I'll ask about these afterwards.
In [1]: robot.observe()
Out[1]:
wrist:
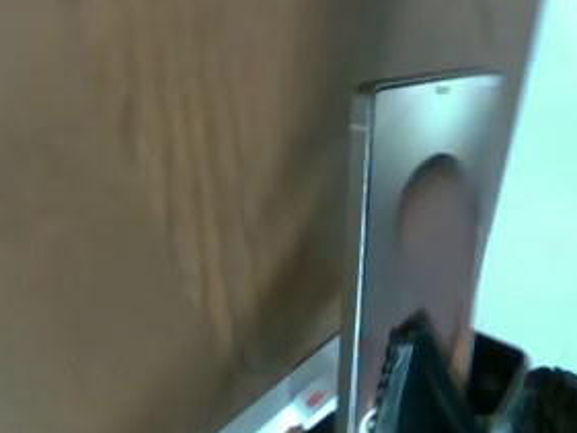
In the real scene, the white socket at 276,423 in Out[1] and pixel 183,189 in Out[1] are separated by 34.0 centimetres, point to point.
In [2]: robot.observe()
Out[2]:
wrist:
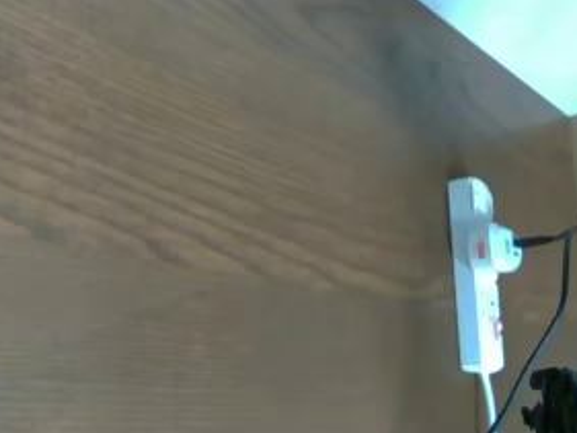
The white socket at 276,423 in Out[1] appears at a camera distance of 64.5 centimetres.
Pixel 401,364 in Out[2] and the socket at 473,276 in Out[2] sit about 14.8 centimetres from each other.
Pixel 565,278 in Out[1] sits 74.1 centimetres from the camera.
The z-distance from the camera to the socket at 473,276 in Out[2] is 72.3 centimetres.
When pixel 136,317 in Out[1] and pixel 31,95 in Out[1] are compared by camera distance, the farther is pixel 136,317 in Out[1].
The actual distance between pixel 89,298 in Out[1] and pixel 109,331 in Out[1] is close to 4.3 centimetres.
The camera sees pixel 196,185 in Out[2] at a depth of 46.6 centimetres.
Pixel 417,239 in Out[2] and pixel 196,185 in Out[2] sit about 30.2 centimetres from each other.
